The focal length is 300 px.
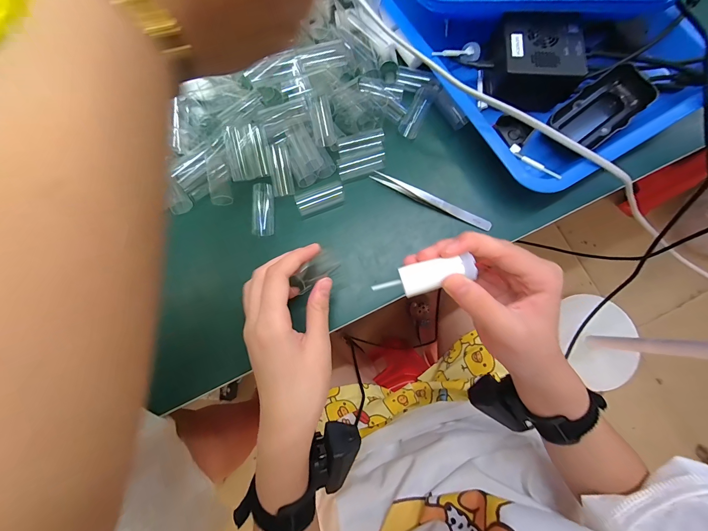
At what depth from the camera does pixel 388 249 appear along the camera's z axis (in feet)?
0.98

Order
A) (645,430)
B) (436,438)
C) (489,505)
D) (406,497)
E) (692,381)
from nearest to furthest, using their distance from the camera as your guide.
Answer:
1. (489,505)
2. (406,497)
3. (436,438)
4. (692,381)
5. (645,430)

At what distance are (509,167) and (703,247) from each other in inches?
50.68

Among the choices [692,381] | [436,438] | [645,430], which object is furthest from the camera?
[645,430]

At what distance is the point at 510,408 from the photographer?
29.6 cm

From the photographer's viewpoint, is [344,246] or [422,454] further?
[422,454]

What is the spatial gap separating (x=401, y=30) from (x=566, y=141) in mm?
202

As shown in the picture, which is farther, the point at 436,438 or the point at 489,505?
the point at 436,438

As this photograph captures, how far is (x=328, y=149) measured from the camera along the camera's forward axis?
1.020ft

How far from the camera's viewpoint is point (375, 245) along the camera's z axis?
30.0 centimetres

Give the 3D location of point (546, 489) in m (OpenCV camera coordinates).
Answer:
(0.220, 0.256, 0.344)

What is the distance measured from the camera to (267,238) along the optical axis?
302 millimetres

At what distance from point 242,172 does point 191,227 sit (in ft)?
0.24

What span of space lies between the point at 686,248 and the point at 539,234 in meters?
0.48

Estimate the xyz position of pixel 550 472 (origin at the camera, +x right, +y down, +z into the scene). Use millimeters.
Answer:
(232, 244, 354)

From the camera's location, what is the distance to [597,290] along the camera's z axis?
1062 millimetres

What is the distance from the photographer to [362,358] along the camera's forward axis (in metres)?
0.76

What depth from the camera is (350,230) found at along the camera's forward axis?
1.004ft

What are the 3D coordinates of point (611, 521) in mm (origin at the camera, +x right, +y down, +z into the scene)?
(221, 220, 258)

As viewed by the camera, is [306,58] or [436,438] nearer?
[306,58]

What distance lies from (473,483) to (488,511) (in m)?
0.07

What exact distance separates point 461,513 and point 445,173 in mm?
355

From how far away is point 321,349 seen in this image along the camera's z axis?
231 mm
